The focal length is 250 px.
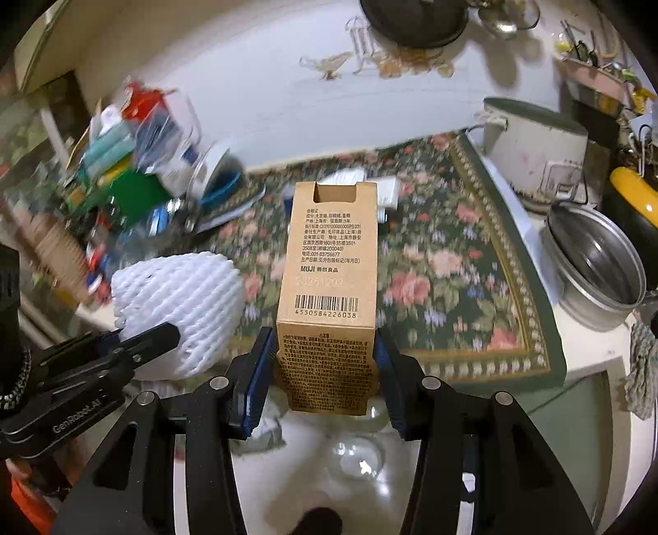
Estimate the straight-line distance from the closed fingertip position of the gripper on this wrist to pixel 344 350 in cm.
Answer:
3.6

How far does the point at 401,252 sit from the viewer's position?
14.95 inches

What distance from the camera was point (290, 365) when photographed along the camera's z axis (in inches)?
4.05

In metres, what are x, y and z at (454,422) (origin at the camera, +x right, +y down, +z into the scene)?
(0.037, 0.042, 0.054)

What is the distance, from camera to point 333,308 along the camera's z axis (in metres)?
0.09

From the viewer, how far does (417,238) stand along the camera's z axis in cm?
39.3

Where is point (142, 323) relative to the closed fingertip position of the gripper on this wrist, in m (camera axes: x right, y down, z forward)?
(-0.121, -0.002, 0.006)

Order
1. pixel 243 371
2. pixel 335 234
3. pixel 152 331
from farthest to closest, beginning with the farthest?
pixel 152 331
pixel 335 234
pixel 243 371

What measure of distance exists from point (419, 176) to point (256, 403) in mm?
586

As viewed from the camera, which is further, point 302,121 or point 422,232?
point 302,121

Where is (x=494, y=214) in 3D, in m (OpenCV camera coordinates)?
(0.322, -0.107, 0.381)

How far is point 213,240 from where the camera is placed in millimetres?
546

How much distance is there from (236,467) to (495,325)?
111.8 centimetres

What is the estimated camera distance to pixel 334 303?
3.68 inches

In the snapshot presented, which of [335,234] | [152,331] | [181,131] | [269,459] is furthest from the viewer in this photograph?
[269,459]

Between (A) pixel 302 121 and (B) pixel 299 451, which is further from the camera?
(B) pixel 299 451

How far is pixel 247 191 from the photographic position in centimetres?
66.1

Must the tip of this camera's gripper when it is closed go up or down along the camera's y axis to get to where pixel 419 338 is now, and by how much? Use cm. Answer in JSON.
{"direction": "down", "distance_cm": 4.2}

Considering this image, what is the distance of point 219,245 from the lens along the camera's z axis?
52.5 cm

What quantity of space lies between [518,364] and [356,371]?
250 mm

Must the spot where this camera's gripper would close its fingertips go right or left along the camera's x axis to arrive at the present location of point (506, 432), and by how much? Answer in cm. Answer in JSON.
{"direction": "right", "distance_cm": 5.0}

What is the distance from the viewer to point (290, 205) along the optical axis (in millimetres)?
518

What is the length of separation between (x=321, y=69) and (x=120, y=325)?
634 mm

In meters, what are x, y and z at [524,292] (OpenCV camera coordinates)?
(0.284, 0.029, 0.268)

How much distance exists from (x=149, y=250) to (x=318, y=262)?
550 millimetres

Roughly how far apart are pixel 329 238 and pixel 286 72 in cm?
61.8
